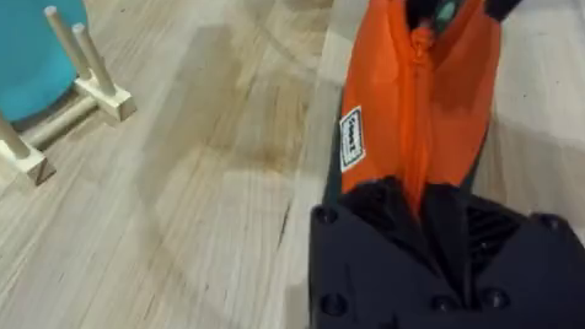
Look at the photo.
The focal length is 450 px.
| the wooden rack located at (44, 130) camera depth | 296mm |
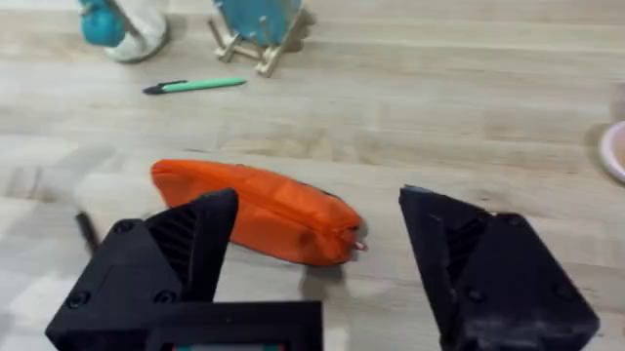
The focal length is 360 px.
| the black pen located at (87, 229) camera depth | 441mm |
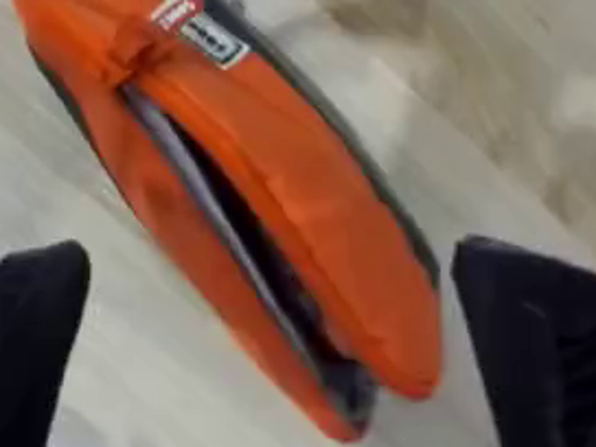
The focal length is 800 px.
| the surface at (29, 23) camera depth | 280mm |
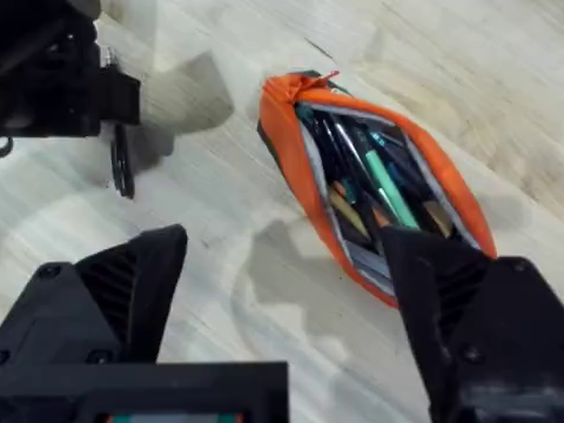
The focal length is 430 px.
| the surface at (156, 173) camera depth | 414mm |
